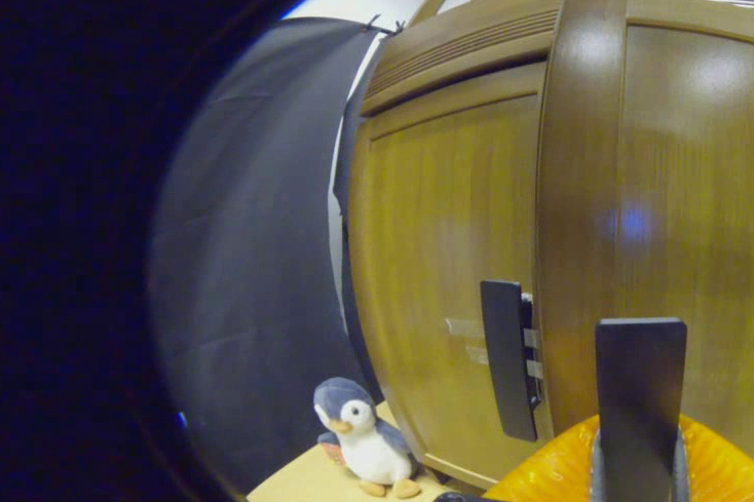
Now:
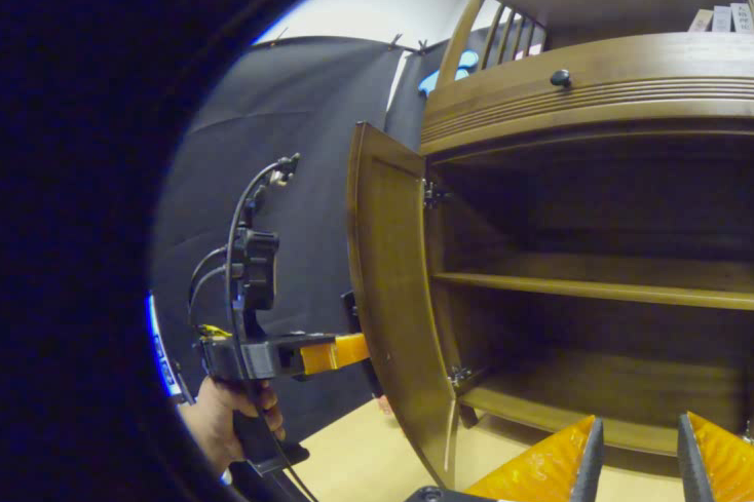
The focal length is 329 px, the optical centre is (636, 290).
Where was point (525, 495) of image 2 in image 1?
on the gripper
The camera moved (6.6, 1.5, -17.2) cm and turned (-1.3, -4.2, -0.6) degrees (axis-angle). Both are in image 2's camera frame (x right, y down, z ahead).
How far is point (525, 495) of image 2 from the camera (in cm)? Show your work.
Same point in image 1: it moves with the camera, so can't triangulate
Depth ~ 8.0 cm
